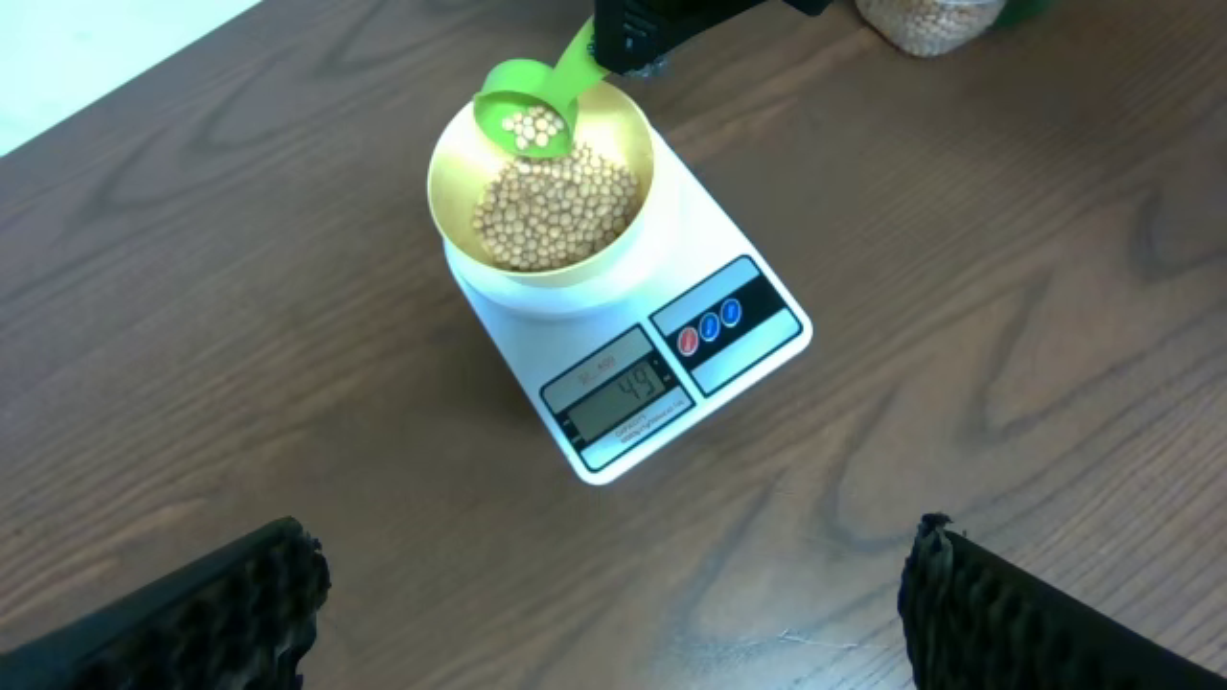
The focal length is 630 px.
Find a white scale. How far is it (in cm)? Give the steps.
Position in the image: (627, 365)
Edge pixels: (514, 374), (739, 228)
Size in the image = sqrt((739 - 514)^2 + (374 - 228)^2) = 268 px
Physical size: about 15.2 cm
Depth = focal length * physical size / size in the image = 630 * 15.2 / 268 = 35.7 cm
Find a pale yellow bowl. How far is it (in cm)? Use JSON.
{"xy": [466, 160], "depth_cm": 34.3}
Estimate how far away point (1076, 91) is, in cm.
38.6
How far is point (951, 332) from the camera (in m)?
0.346
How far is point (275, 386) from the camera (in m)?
0.385
